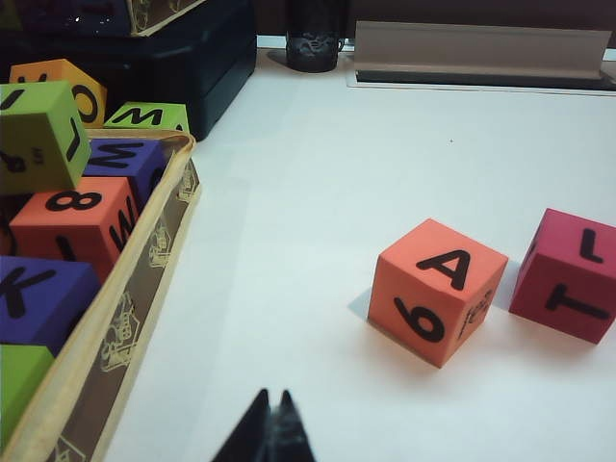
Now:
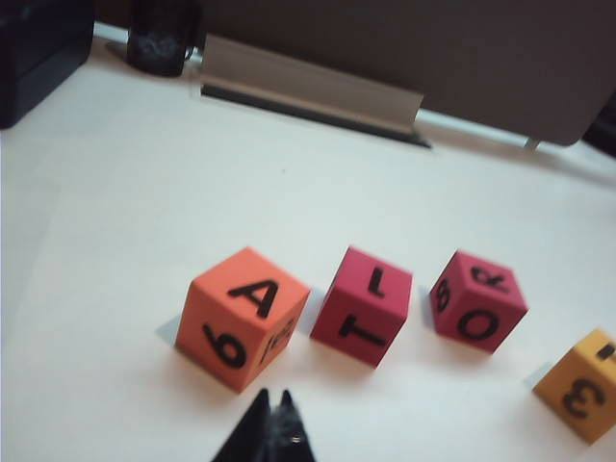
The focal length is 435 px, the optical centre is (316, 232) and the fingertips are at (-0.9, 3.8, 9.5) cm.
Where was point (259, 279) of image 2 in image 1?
[448, 250]
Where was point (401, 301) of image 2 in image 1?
out of view
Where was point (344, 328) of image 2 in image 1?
[551, 300]
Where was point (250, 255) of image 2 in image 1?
[434, 226]
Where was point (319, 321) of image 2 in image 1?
[519, 294]
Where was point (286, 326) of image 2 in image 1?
[483, 298]
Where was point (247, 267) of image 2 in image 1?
[433, 238]
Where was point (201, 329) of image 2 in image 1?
[393, 303]
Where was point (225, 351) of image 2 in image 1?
[421, 325]
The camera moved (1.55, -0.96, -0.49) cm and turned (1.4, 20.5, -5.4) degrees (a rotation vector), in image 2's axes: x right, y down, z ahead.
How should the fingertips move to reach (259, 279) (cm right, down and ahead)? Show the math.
In image 1: (448, 250)
Lens distortion: small
With the camera's turn undone = (448, 250) rotated by (-1.4, -20.5, 5.4) degrees = (286, 264)
Parallax in x = 286 − 259 = 27 px
Pixels from centre = 286 − 316 = -30 px
Depth = (focal length × move right − pixels from centre × move ahead) / parallax = (435 × 1.55 − (-30) × (-0.49)) / 27 = (674.25 − 14.7) / 27 = 659.55 / 27 = 24.4 cm
Right of the camera = (x − centre x) × depth / focal length = (259 − 316) × 24.4 / 435 = -3.2 cm
Down from the camera = (y − centre y) × depth / focal length = (279 − 232) × 24.4 / 435 = 2.6 cm
From the fingertips = (right, down, depth) − fingertips = (-3.2, 2.6, 24.4) − (-0.9, 3.8, 9.5) = (-2.3, -1.2, 14.9) cm
Would the fingertips close on that exact spot? no
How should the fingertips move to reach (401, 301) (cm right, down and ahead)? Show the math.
In image 1: out of view, so can't triangulate
Depth ≈ 28.1 cm
Right of the camera = (x − centre x) × depth / focal length = (401 − 316) × 28.1 / 435 = 5.5 cm
Down from the camera = (y − centre y) × depth / focal length = (301 − 232) × 28.1 / 435 = 4.5 cm
From the fingertips = (right, down, depth) − fingertips = (5.5, 4.5, 28.1) − (-0.9, 3.8, 9.5) = (6.4, 0.7, 18.6) cm
Would the fingertips close on that exact spot? no
